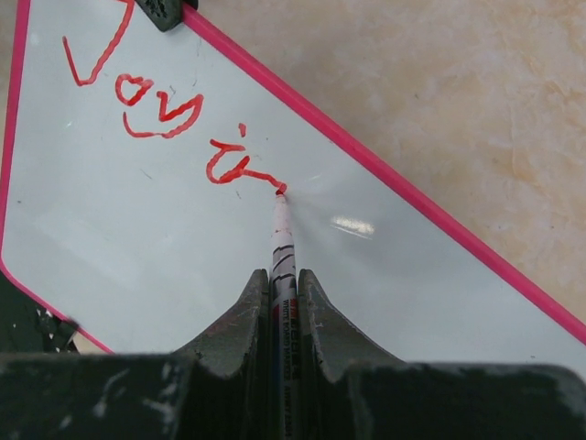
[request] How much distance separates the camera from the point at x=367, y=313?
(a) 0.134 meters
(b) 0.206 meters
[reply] b
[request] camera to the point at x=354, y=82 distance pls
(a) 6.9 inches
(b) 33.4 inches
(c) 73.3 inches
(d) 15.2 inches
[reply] d
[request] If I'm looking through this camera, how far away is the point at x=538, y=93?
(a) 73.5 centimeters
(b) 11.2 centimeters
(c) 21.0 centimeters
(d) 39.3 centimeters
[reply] d
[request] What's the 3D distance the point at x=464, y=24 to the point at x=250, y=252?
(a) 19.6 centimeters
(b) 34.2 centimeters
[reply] b
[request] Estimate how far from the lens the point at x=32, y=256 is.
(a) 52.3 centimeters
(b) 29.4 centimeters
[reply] b
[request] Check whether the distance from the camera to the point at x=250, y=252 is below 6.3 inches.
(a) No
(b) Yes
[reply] a
